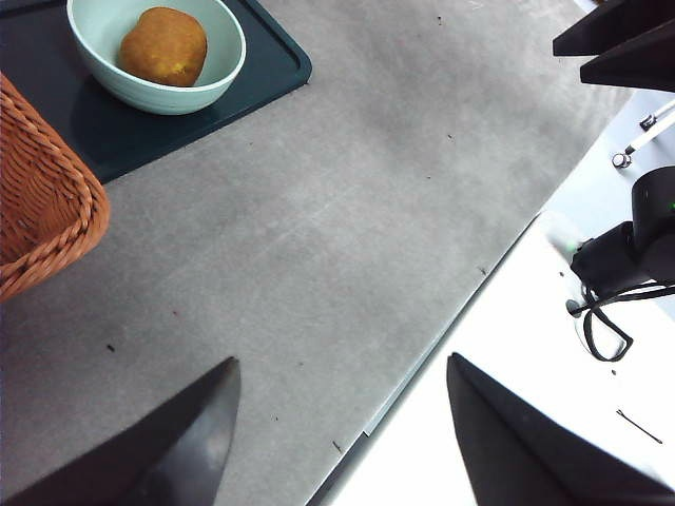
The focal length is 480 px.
Prompt: Quick check: is the black tray @ [116, 137] left or right of the hand in the frame?
Response: Left

Prompt: For the bowl @ [99, 21] to reach the brown wicker basket @ [55, 208], which vertical direction in the image does it need to move?
Response: Down

Prompt: Which direction should the gripper move sideways to give the bowl @ [99, 21] a wide berth?
Response: Right

Prompt: gripper needs to avoid the brown wicker basket @ [55, 208] — move left or right?
Response: Right

